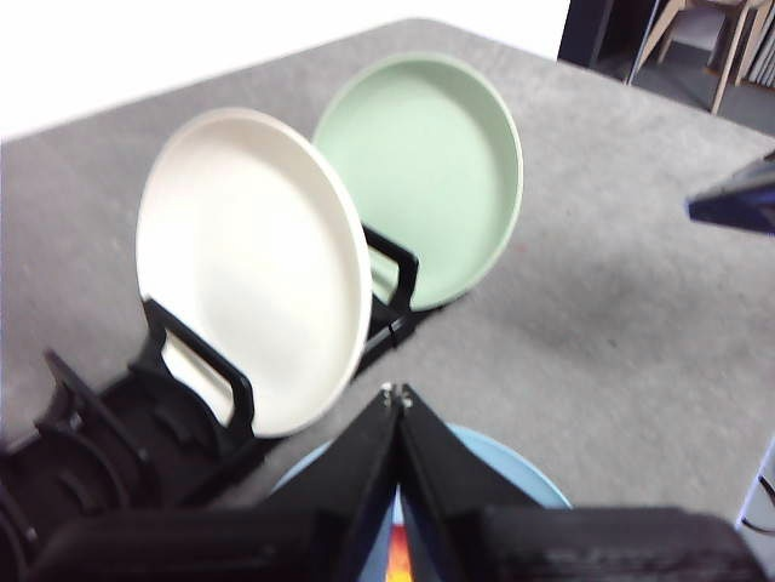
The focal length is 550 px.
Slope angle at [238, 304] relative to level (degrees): 51
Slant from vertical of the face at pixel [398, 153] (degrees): 35
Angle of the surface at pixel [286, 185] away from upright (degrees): 16
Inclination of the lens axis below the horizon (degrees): 44
